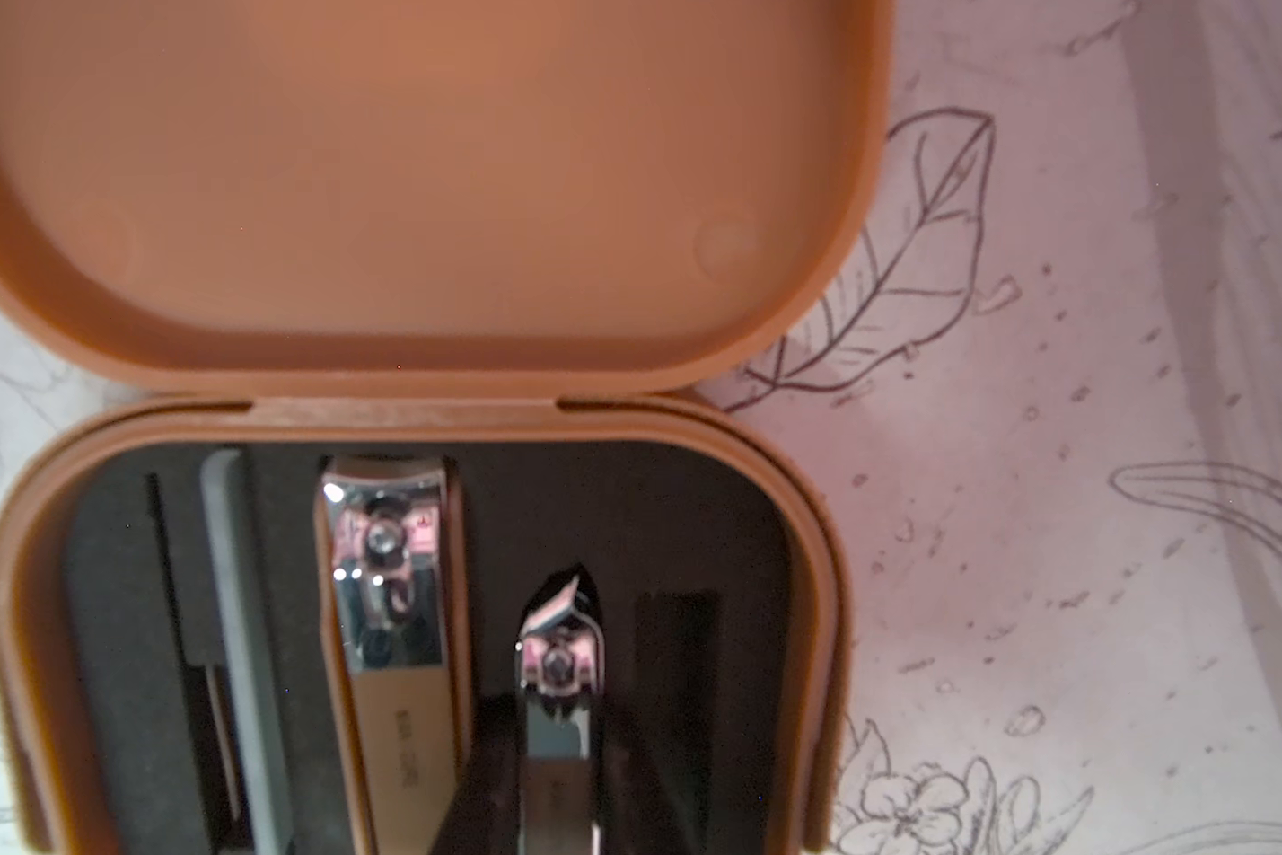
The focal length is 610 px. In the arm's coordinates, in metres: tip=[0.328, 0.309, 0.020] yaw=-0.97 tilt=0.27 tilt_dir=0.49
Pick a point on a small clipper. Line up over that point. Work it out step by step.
Small clipper: at (553, 669)
Where the gripper would land: (560, 746)
Error right in the picture ≈ -0.001 m
Error up in the picture ≈ 0.018 m
Picture right, in the arm's axes = (cos(yaw), sin(yaw)) = (cos(-0.97), sin(-0.97)) = (0.565, -0.825)
Picture up, in the arm's axes = (-sin(yaw), cos(yaw)) = (0.825, 0.565)
Move = error right × picture right + error up × picture up = -0.001 × (0.565, -0.825) + 0.018 × (0.825, 0.565) = (0.014, 0.011) m
Target = tip + move = (0.328, 0.309) + (0.014, 0.011) = (0.342, 0.320) m
Distance to move = √(0.014² + 0.011²) = 0.018 m
Lined up to begin with (within 0.02 m)? 0.018 < 0.02, so yes
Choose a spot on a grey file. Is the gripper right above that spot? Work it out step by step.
Grey file: at (245, 669)
Where the gripper would land: (560, 746)
Error right in the picture ≈ -0.044 m
Error up in the picture ≈ 0.018 m
Picture right, in the arm's axes = (cos(yaw), sin(yaw)) = (cos(-0.97), sin(-0.97)) = (0.565, -0.825)
Picture up, in the arm's axes = (-sin(yaw), cos(yaw)) = (0.825, 0.565)
Move = error right × picture right + error up × picture up = -0.044 × (0.565, -0.825) + 0.018 × (0.825, 0.565) = (-0.010, 0.046) m
Target = tip + move = (0.328, 0.309) + (-0.010, 0.046) = (0.318, 0.355) m
Distance to move = √((-0.010)² + 0.046²) = 0.047 m
Lined up (within 0.02 m)? 0.047 ≥ 0.02, so no
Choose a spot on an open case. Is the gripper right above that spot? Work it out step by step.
Open case: at (813, 622)
Where the gripper would land: (560, 746)
Error right in the picture ≈ 0.034 m
Error up in the picture ≈ 0.024 m
Picture right, in the arm's axes = (cos(yaw), sin(yaw)) = (cos(-0.97), sin(-0.97)) = (0.565, -0.825)
Picture up, in the arm's axes = (-sin(yaw), cos(yaw)) = (0.825, 0.565)
Move = error right × picture right + error up × picture up = 0.034 × (0.565, -0.825) + 0.024 × (0.825, 0.565) = (0.039, -0.014) m
Target = tip + move = (0.328, 0.309) + (0.039, -0.014) = (0.367, 0.295) m
Distance to move = √(0.039² + (-0.014)²) = 0.041 m
Lined up (within 0.02 m)? 0.041 ≥ 0.02, so no
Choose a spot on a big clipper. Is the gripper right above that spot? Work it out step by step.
Big clipper: at (393, 613)
Where the gripper would land: (560, 746)
Error right in the picture ≈ -0.022 m
Error up in the picture ≈ 0.026 m
Picture right, in the arm's axes = (cos(yaw), sin(yaw)) = (cos(-0.97), sin(-0.97)) = (0.565, -0.825)
Picture up, in the arm's axes = (-sin(yaw), cos(yaw)) = (0.825, 0.565)
Move = error right × picture right + error up × picture up = -0.022 × (0.565, -0.825) + 0.026 × (0.825, 0.565) = (0.009, 0.033) m
Target = tip + move = (0.328, 0.309) + (0.009, 0.033) = (0.337, 0.342) m
Distance to move = √(0.009² + 0.033²) = 0.034 m
Lined up (within 0.02 m)? 0.034 ≥ 0.02, so no
